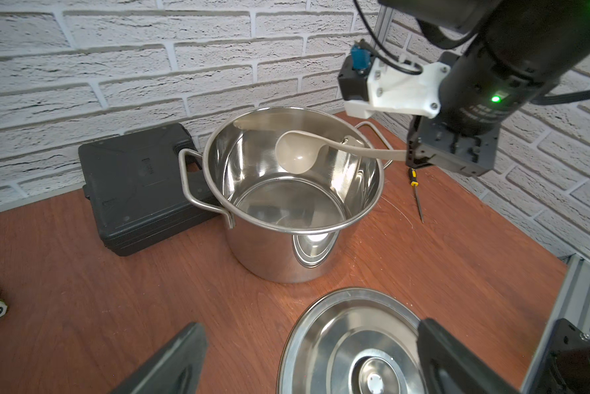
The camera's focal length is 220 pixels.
Is the pot at (323, 201) within a radius of 8.2 inches around the gripper fingertips? True or false? -> False.
Robot, how far forward along the approach axis is the whole ladle from your fingertips in inches? -> 15.1 inches.
In which direction and by how much should the end effector translate sideways to align with the whole ladle in inches? -> 1.1 inches to the left.
